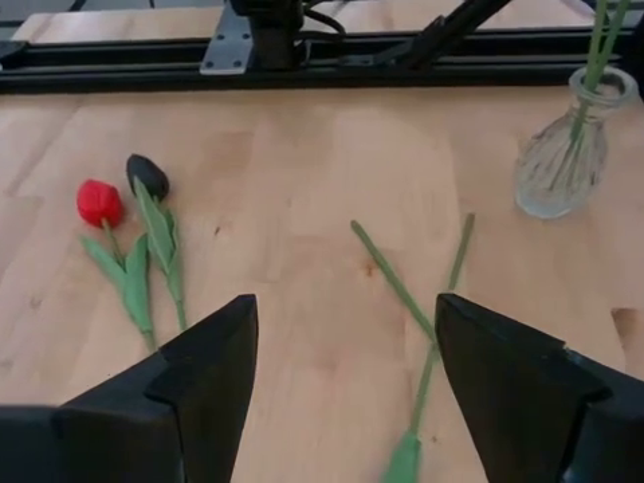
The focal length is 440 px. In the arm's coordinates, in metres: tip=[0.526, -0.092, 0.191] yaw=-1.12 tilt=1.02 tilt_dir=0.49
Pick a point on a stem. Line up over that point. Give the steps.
Stem: pixel (415, 417)
Spot straight below the gripper: (346, 476)
Offset right in the picture ≈ 0.044 m
Offset up in the picture ≈ 0.032 m
Picture right, in the arm's axes = (cos(yaw), sin(yaw)) = (cos(-1.12), sin(-1.12)) = (0.436, -0.900)
Picture up, in the arm's axes = (-sin(yaw), cos(yaw)) = (0.900, 0.436)
Move = offset right × picture right + offset up × picture up = 0.044 × (0.436, -0.900) + 0.032 × (0.900, 0.436) = (0.048, -0.026) m
Goal = tip + move = (0.526, -0.092) + (0.048, -0.026) = (0.574, -0.118) m
Length of the move = √(0.048² + (-0.026)²) = 0.055 m
Already lined up (within 0.02 m)? 0.055 ≥ 0.02, so no
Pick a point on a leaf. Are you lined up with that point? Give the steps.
Leaf: pixel (105, 260)
Spot straight below the gripper: (346, 476)
Offset right in the picture ≈ -0.184 m
Offset up in the picture ≈ 0.156 m
Picture right, in the arm's axes = (cos(yaw), sin(yaw)) = (cos(-1.12), sin(-1.12)) = (0.436, -0.900)
Picture up, in the arm's axes = (-sin(yaw), cos(yaw)) = (0.900, 0.436)
Move = offset right × picture right + offset up × picture up = -0.184 × (0.436, -0.900) + 0.156 × (0.900, 0.436) = (0.060, 0.234) m
Goal = tip + move = (0.526, -0.092) + (0.060, 0.234) = (0.586, 0.142) m
Length of the move = √(0.060² + 0.234²) = 0.242 m
Lined up (within 0.02 m)? 0.242 ≥ 0.02, so no
